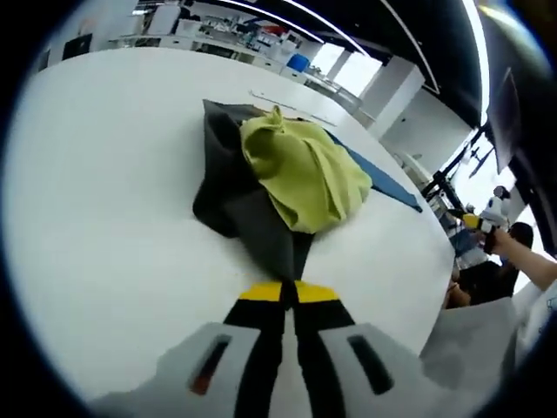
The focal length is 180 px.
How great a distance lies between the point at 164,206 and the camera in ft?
0.401

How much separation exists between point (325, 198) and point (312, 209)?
0.050 ft

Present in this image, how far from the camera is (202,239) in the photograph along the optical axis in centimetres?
12.4

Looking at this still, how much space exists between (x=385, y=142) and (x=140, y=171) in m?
5.730

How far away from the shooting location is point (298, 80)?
210.9 cm

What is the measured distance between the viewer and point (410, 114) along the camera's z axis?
3.880 metres

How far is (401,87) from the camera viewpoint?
116.82 inches

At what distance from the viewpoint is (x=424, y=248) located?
1.043 feet

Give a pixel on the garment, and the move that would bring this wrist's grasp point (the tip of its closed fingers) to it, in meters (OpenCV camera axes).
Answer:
(278,186), offset (-0.004, -0.066, 0.040)

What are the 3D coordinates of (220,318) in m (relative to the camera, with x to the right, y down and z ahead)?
(-0.042, 0.072, 0.095)

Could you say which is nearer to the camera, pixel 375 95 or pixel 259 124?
pixel 259 124

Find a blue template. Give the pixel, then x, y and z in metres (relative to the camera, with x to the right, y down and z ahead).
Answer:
(382, 179), at (0.246, -0.062, 0.421)

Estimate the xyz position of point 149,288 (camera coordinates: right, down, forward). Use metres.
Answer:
(-0.086, 0.053, 0.082)

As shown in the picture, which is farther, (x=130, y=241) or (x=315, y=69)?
(x=315, y=69)

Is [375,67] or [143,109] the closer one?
[143,109]

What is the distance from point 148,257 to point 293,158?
0.466 feet

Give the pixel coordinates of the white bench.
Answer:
(104,192)

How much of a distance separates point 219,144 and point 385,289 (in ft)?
0.788

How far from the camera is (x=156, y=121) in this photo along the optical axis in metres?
0.175

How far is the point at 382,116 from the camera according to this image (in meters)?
3.578
